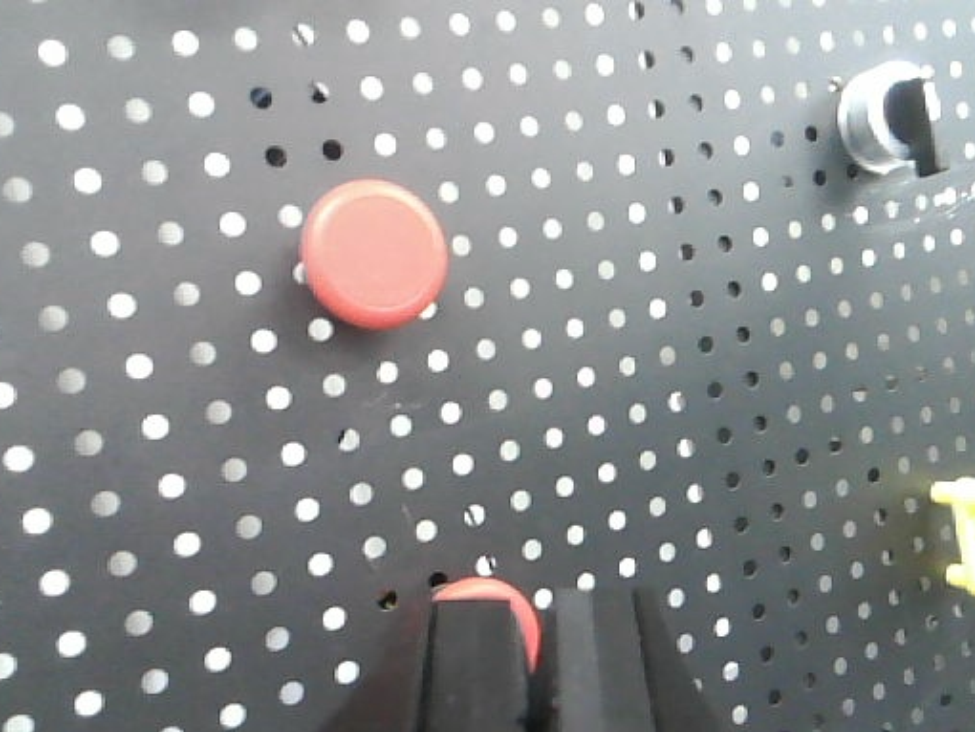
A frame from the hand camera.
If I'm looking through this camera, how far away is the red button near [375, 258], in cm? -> Its depth is about 25.1 cm.
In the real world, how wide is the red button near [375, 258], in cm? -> Looks like 4.0 cm.
